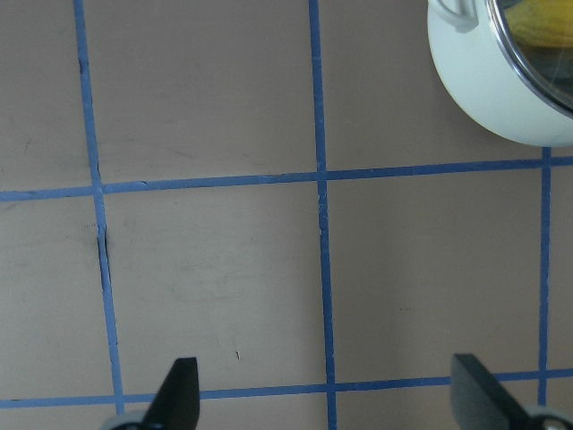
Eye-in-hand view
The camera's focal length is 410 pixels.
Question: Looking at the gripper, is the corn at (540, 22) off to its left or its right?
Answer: Easy: right.

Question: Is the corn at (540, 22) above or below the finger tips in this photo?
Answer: The corn at (540, 22) appears above the finger tips in the photo.

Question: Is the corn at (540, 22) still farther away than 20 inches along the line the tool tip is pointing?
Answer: nope

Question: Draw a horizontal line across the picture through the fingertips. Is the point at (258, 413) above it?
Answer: Nope.

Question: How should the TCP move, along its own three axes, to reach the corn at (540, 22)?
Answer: Move 7.7 inches to the right, 7.8 inches up and 7.8 inches forward.

